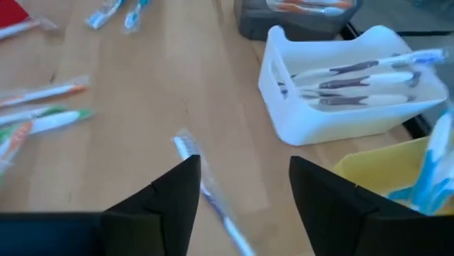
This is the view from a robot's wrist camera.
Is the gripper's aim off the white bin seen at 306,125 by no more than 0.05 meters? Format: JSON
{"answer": false}
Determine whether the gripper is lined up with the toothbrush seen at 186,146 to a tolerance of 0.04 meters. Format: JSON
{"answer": false}
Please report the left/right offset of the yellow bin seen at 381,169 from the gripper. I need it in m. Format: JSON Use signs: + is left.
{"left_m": -0.166}
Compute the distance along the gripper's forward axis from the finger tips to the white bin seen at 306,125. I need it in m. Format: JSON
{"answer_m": 0.139}
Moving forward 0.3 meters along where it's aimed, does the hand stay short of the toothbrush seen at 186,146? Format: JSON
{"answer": false}
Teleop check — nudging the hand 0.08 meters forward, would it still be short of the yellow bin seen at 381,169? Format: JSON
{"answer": true}
